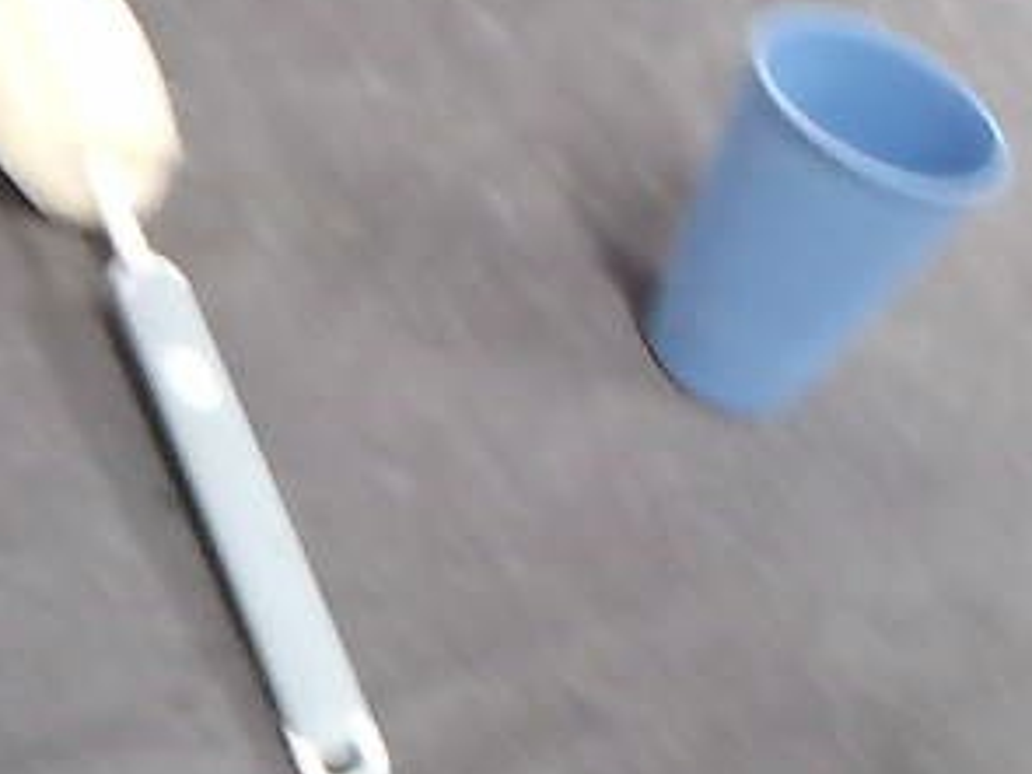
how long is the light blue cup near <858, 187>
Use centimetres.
Roughly 12.5 cm

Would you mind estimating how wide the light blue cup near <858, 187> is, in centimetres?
Roughly 6.9 cm

